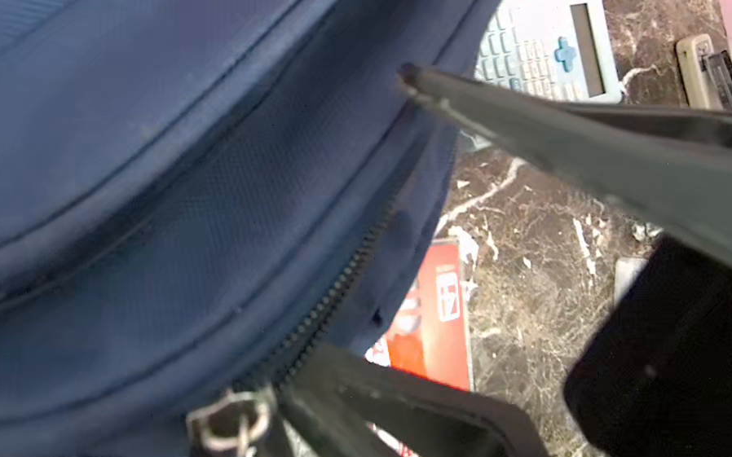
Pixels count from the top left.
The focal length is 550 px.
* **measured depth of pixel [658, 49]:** 50.8 centimeters
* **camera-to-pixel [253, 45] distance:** 9.4 centimeters
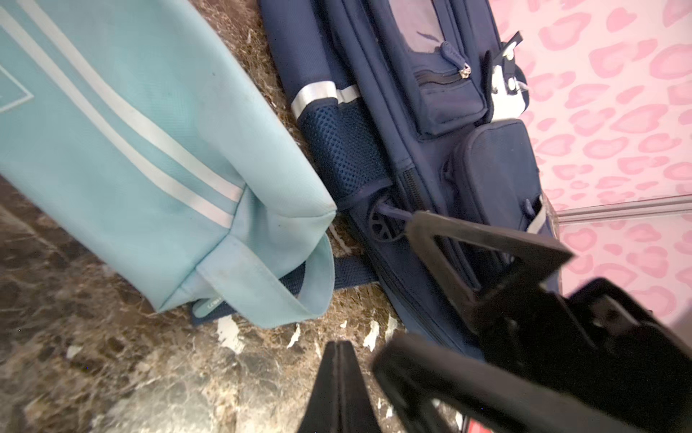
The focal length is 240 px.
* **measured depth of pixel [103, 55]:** 11.0 centimeters
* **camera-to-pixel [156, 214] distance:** 11.6 centimeters
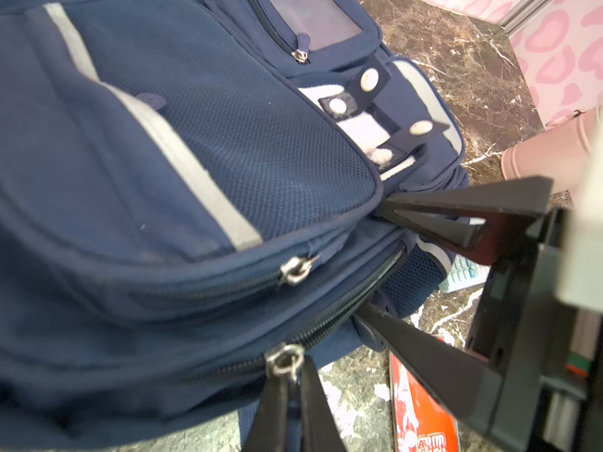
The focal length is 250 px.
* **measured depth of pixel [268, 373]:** 8.3 centimeters
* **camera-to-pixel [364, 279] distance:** 11.4 centimeters
